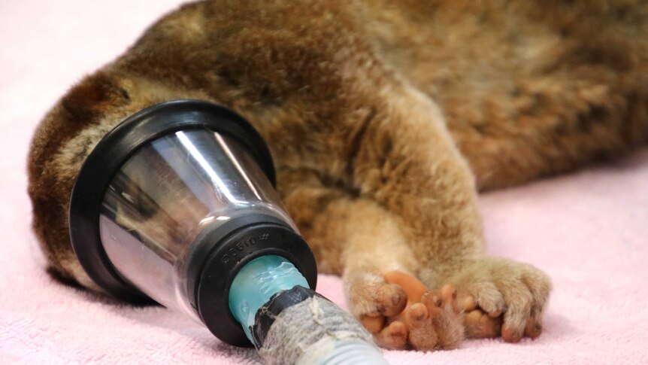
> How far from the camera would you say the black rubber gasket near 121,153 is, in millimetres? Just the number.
278
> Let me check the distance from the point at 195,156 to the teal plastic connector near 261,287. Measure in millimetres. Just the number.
47
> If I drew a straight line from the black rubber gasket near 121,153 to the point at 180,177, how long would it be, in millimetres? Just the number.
17
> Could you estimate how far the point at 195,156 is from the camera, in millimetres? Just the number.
281
